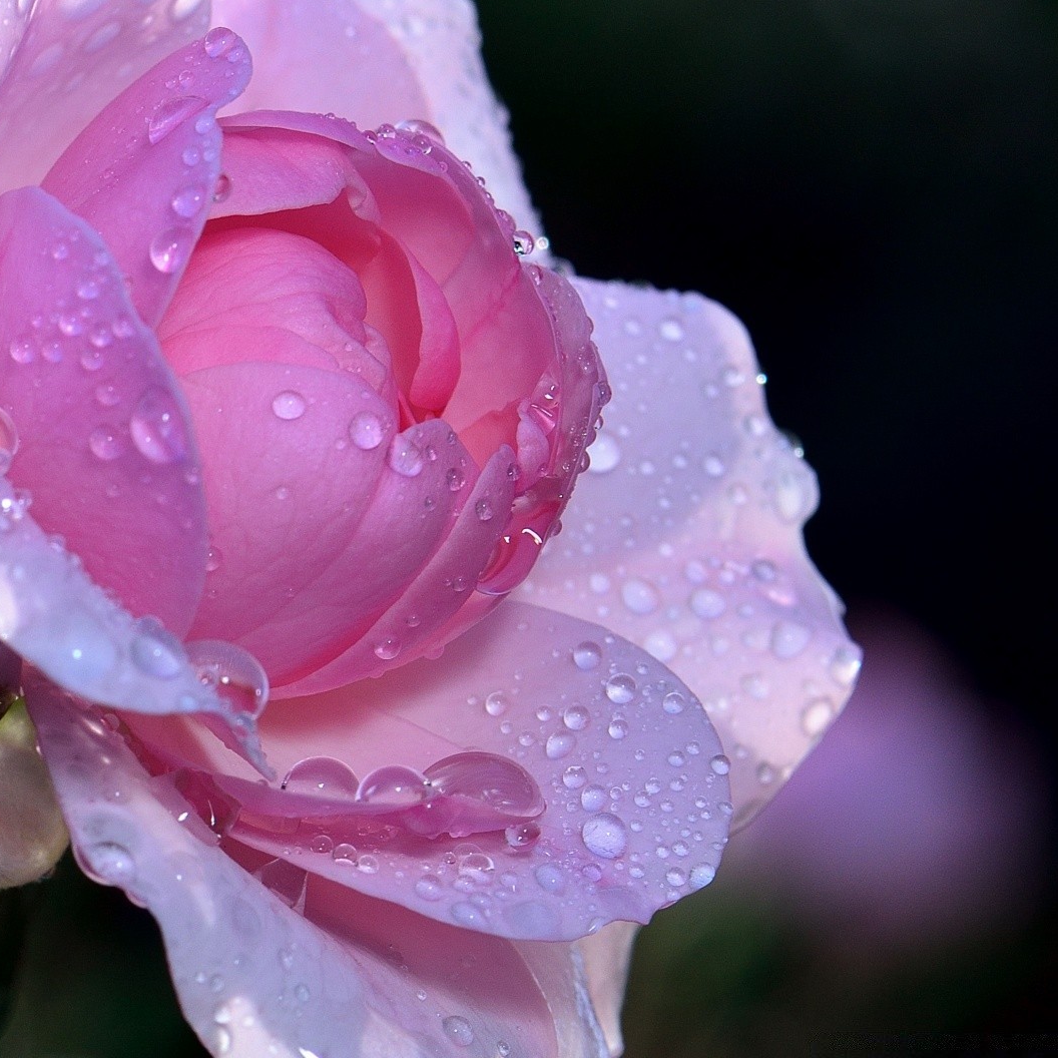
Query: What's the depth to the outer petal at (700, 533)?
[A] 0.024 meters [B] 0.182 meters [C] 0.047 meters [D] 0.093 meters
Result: [B] 0.182 meters
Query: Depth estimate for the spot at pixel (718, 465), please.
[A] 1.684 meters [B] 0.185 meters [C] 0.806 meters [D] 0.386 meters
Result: [B] 0.185 meters
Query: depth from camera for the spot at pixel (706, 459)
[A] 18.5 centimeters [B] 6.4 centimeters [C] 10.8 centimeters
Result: [A] 18.5 centimeters
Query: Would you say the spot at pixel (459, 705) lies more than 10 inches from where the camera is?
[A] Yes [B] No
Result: [B] No
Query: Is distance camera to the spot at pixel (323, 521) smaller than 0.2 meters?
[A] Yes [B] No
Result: [A] Yes
